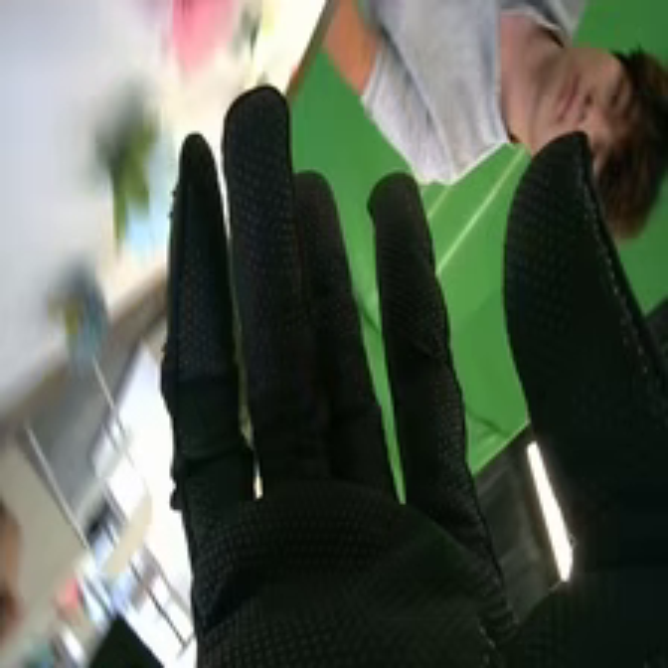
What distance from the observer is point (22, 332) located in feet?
0.691

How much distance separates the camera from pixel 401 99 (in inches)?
27.49

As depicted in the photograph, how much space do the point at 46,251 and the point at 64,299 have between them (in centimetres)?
4.6

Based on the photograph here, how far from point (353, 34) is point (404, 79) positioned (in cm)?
12.0

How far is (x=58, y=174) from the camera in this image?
0.167 metres

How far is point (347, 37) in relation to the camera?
25.37 inches

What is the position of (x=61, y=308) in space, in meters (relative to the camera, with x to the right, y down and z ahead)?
(-0.192, -0.009, 0.232)

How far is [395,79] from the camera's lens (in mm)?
691

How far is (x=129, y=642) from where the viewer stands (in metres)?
0.803

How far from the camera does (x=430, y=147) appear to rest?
71.3 centimetres

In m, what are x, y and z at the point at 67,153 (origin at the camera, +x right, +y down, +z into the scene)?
(-0.133, -0.049, 0.164)

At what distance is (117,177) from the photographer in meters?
0.187

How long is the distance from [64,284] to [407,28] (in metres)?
0.635

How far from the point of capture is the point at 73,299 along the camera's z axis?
233mm

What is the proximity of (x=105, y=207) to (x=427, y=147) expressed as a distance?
63.1 centimetres

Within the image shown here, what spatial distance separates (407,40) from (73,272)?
630 mm

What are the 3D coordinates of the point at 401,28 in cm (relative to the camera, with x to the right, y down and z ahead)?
(12.8, -34.1, 66.9)
